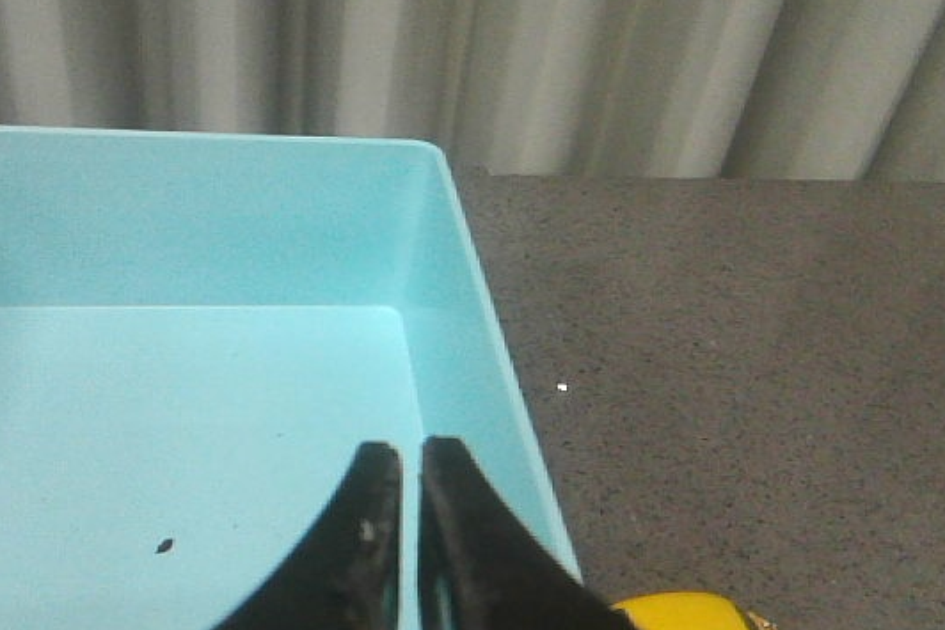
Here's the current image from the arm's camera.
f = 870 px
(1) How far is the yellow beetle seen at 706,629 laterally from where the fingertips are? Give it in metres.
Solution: 0.108m right
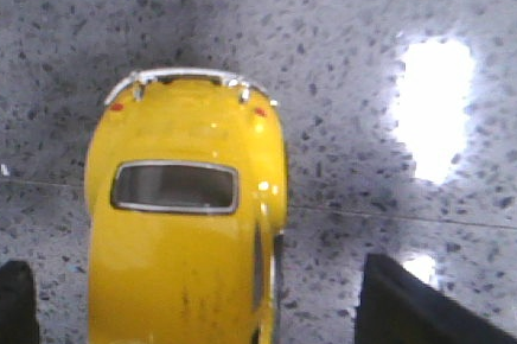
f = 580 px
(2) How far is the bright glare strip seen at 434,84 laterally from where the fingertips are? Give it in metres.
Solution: 0.057m right
